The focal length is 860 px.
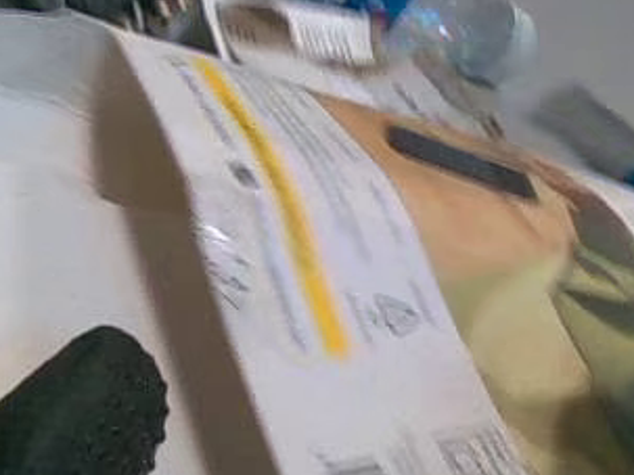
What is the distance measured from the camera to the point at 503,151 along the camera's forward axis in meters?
0.176

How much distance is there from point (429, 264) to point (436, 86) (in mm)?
162

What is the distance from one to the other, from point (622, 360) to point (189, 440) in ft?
0.225

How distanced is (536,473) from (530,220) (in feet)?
0.178

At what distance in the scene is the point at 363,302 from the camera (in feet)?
0.392

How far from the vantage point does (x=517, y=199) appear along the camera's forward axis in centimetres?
15.5

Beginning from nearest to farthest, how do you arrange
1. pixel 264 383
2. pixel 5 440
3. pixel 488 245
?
pixel 5 440, pixel 264 383, pixel 488 245

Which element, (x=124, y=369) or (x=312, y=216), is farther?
(x=312, y=216)

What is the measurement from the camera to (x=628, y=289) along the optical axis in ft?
0.480

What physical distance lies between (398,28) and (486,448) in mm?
210

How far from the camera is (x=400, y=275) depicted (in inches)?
4.98

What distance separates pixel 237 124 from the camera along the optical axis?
0.137 meters

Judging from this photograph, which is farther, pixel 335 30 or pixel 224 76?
pixel 335 30

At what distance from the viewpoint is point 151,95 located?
5.15 inches

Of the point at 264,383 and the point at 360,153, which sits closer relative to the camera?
the point at 264,383

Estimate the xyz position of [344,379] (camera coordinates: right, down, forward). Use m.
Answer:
(0.004, 0.018, 0.108)

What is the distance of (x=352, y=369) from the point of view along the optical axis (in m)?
0.110

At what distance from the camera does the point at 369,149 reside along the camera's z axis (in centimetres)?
14.8

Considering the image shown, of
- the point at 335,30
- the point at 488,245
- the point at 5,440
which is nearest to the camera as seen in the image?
the point at 5,440

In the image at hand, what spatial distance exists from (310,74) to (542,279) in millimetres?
121

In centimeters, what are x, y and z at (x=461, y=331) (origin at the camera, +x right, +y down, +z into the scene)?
(2.1, 1.4, 12.3)

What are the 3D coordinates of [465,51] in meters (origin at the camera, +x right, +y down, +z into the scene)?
(0.056, -0.069, 0.322)

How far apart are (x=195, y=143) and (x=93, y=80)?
0.084 ft
